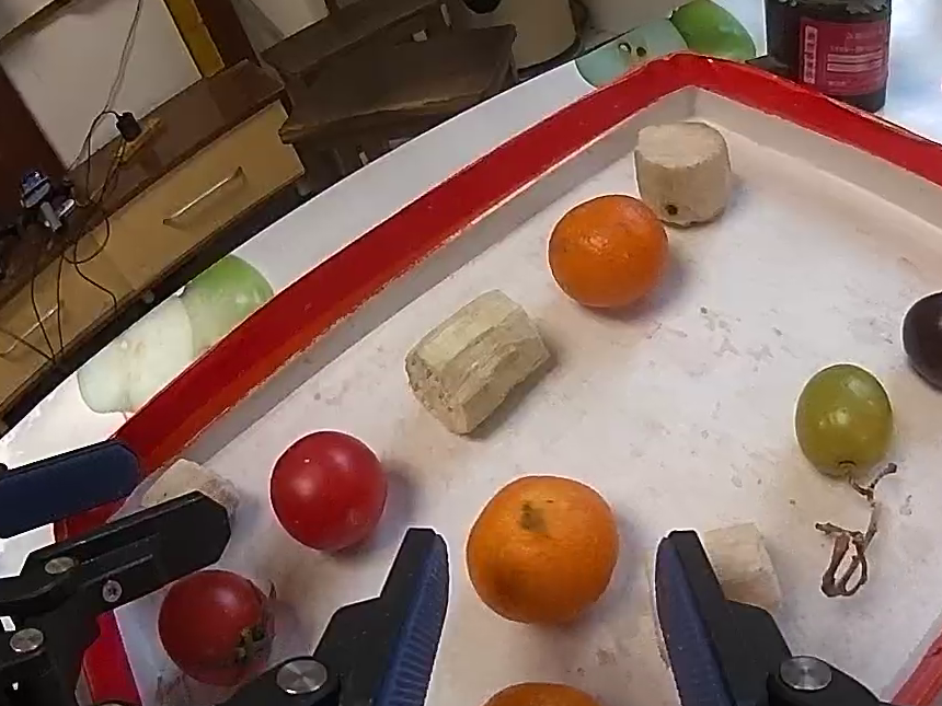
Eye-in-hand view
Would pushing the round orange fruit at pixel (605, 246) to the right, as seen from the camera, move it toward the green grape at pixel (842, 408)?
Yes.
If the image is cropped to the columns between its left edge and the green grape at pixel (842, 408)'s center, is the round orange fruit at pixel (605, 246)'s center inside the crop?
Yes.
